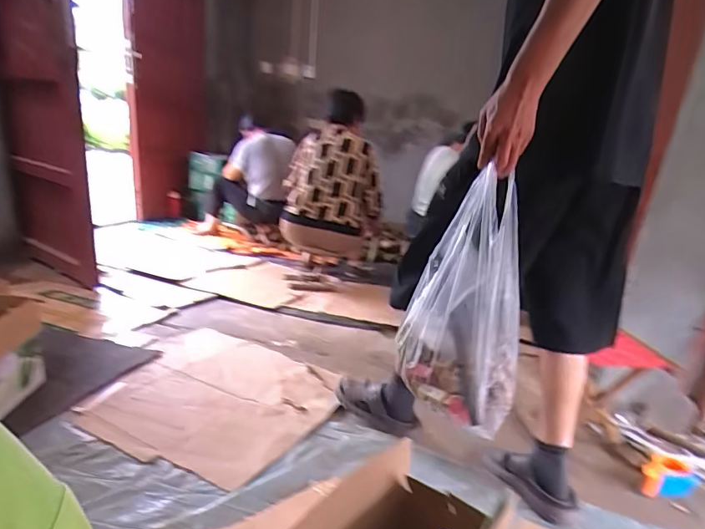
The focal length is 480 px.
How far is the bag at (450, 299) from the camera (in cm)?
87.8
